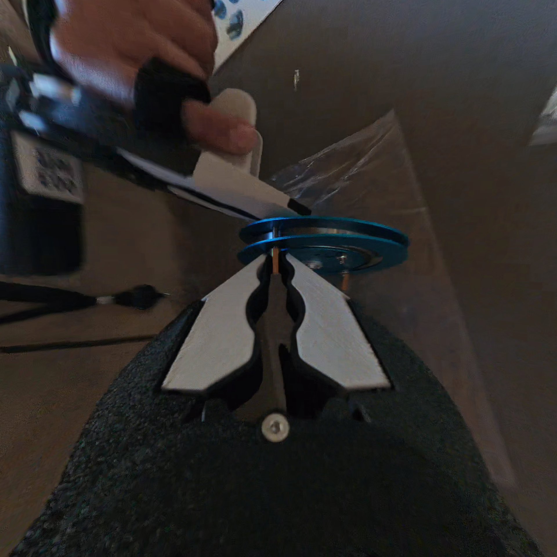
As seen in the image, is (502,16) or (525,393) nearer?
(525,393)

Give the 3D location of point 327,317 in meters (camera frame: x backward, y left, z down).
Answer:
(-0.086, -0.018, 0.014)

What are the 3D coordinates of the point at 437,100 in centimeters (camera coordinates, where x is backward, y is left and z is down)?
(-20.4, -13.9, -15.6)

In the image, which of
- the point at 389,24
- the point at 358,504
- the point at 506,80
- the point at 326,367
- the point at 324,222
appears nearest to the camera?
the point at 358,504

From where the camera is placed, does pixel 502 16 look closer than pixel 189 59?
No

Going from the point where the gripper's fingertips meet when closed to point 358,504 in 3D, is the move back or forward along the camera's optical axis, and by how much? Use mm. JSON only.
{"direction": "back", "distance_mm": 111}

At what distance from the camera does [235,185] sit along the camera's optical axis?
120 millimetres

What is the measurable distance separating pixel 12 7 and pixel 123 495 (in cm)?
39.7

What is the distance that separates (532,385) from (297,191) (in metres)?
0.25

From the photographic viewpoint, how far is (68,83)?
0.373 ft

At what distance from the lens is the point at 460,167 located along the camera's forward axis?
19.4 centimetres

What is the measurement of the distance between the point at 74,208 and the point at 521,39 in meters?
0.36

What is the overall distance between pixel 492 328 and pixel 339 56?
0.30 meters

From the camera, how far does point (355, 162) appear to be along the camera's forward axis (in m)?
0.23

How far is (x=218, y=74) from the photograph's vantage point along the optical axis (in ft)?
1.03

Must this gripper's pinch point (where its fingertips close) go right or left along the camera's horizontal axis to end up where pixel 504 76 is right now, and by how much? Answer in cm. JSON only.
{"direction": "right", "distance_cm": 18.0}

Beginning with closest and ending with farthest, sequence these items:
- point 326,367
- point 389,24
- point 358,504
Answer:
point 358,504 → point 326,367 → point 389,24

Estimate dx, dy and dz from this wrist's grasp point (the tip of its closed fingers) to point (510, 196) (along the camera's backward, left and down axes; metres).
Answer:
(-0.027, -0.178, -0.047)

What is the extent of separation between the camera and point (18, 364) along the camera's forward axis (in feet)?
0.58

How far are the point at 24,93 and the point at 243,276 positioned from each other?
0.454 ft

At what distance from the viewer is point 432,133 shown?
0.668ft

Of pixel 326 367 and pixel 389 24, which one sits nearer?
pixel 326 367

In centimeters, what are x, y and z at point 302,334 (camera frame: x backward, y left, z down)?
(-7.9, -0.8, 1.9)

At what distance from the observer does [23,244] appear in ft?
0.42

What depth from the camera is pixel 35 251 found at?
0.13 metres

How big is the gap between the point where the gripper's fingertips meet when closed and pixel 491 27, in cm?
26.1
